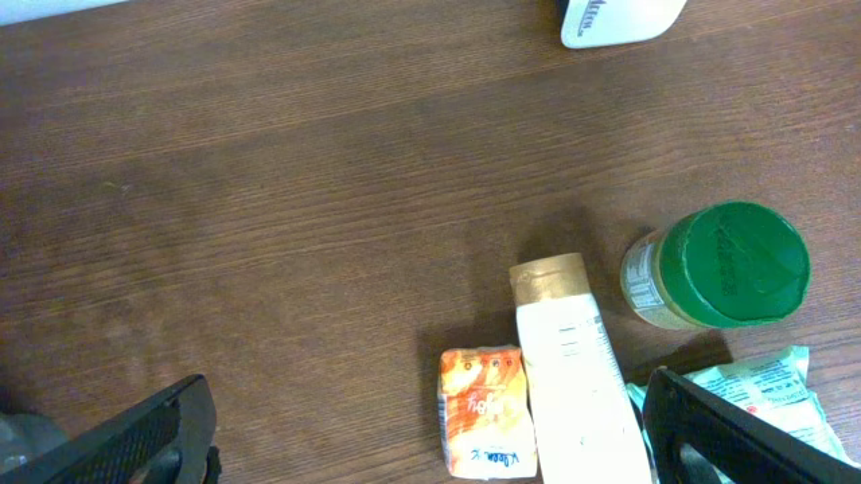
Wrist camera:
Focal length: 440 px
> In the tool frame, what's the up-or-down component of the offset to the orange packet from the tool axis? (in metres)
down by 0.139
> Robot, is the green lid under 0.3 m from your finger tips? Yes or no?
yes
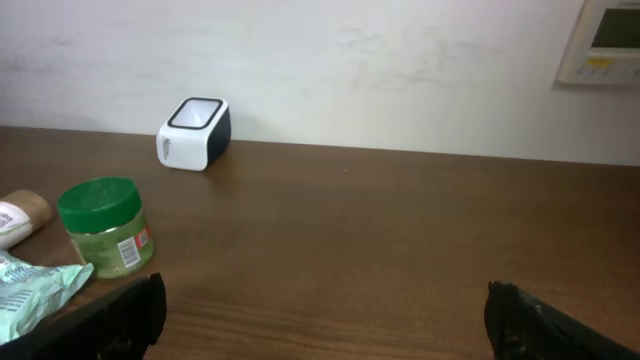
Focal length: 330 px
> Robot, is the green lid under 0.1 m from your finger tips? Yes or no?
no
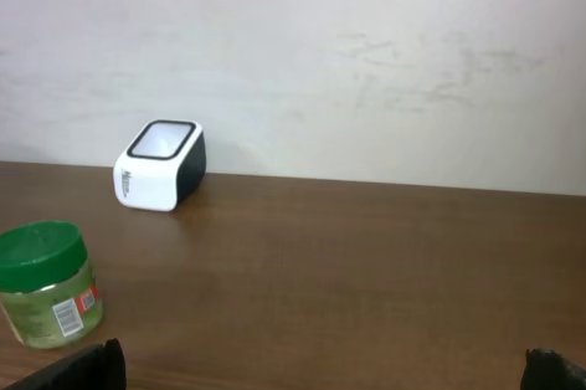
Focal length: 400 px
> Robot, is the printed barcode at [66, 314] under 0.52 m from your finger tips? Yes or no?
yes
